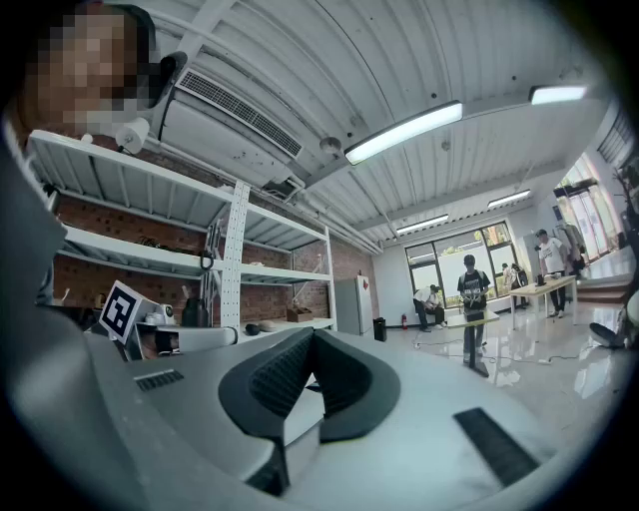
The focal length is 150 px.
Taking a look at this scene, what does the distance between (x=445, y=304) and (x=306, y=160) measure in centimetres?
460.5

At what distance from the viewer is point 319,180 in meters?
1.746

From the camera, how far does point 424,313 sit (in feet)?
10.259

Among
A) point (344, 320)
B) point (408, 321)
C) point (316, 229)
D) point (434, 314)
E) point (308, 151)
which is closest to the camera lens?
point (308, 151)

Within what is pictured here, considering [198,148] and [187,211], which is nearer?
[187,211]

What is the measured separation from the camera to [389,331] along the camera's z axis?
341.3cm

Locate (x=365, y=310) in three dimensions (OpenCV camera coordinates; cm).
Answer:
(69.2, 80.6, 203.5)

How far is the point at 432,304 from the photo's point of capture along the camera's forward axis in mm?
3114

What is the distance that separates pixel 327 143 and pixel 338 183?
1048 mm

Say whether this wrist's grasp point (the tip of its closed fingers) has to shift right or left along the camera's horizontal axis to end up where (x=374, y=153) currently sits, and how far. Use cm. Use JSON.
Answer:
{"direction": "right", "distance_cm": 52.6}

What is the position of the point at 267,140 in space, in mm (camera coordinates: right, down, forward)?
(-445, -1013, 1122)

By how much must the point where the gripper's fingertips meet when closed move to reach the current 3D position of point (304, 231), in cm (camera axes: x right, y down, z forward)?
(-10.6, -25.2, 116.8)

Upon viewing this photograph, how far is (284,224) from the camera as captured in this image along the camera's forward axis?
1.119m

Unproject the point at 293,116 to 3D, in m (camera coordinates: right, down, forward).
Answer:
(-0.226, -1.290, 1.116)

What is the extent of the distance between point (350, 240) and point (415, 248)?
7.688 ft

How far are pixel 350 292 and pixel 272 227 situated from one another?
56.28 inches

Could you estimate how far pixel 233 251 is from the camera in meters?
0.727

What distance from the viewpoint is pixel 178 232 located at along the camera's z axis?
943 mm

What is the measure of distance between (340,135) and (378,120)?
0.419m

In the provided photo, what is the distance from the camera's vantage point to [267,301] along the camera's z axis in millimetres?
1497

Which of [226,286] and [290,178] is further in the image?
[290,178]

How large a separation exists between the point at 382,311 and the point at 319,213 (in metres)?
3.488

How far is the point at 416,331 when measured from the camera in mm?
2932

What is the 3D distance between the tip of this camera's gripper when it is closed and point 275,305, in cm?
160.1

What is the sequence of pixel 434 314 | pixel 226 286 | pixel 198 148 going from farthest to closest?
pixel 434 314 → pixel 198 148 → pixel 226 286

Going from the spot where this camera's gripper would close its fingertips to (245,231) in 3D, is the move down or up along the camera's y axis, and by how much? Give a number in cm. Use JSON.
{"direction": "up", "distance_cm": 25.3}
